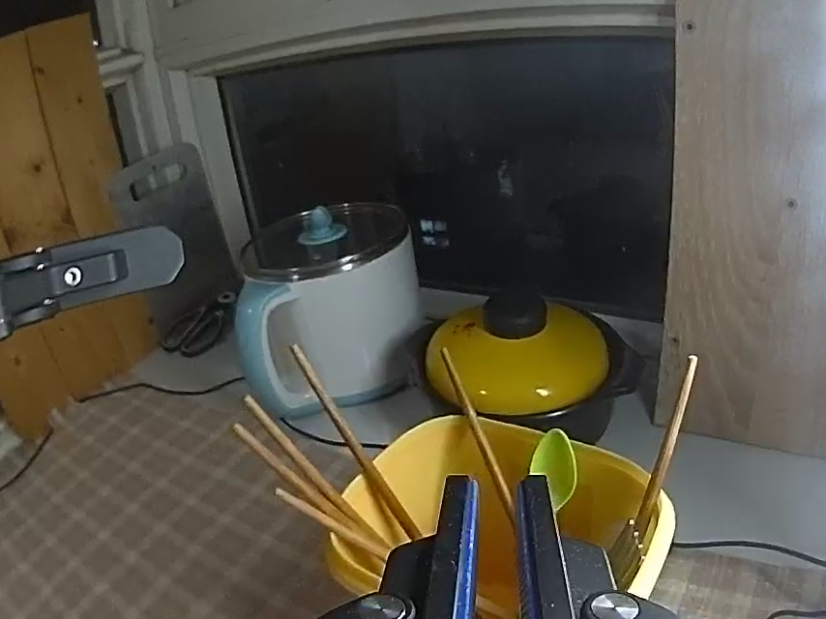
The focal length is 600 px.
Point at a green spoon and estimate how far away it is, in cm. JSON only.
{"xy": [557, 456], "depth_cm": 28.5}
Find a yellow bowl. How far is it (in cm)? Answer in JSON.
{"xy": [630, 486], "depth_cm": 27.3}
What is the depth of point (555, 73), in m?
0.529
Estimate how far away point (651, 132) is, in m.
0.522
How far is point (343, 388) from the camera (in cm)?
55.4
